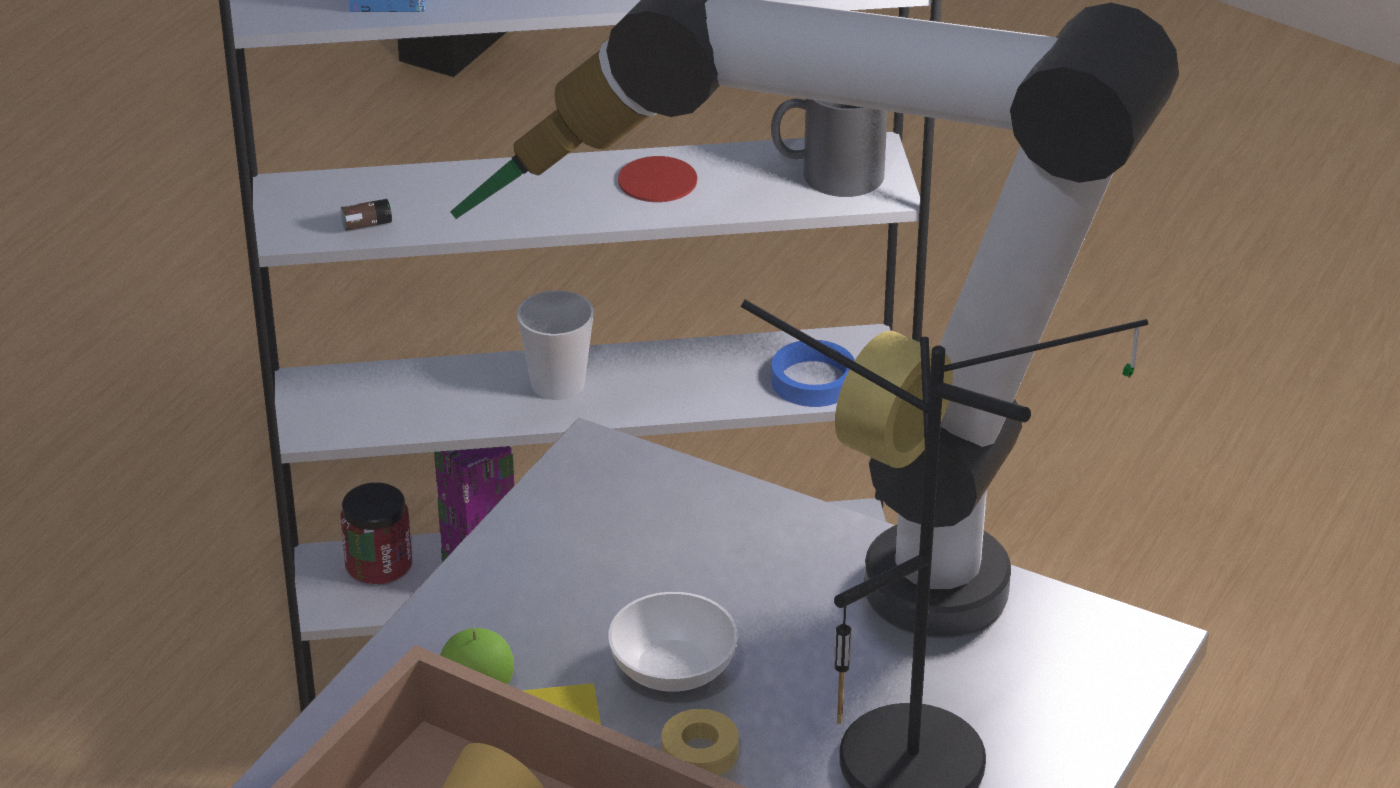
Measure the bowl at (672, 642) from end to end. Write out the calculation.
Actual size ~ 11.3 cm
Endpoints: (609, 642), (736, 642)
Size in pixels = 736 - 609 = 127 px
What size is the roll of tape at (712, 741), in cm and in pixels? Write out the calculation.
Actual size ~ 6.9 cm
Endpoints: (667, 721), (737, 752)
Size in pixels = sqrt((737 - 667)**2 + (752 - 721)**2) = 77 px
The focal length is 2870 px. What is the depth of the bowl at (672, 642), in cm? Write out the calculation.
Depth = focal length * actual size / size in pixels = 2870 * 11.3 / 127 = 255.4 cm
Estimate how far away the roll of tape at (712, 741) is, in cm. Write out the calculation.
Depth = focal length * actual size / size in pixels = 2870 * 6.9 / 77 = 257.2 cm
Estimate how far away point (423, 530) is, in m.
3.904
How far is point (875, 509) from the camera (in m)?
3.506
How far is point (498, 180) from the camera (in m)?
2.552
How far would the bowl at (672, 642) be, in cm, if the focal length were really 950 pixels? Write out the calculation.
Depth = focal length * actual size / size in pixels = 950 * 11.3 / 127 = 84.5 cm
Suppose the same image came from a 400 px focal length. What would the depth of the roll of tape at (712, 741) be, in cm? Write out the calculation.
Depth = focal length * actual size / size in pixels = 400 * 6.9 / 77 = 35.8 cm
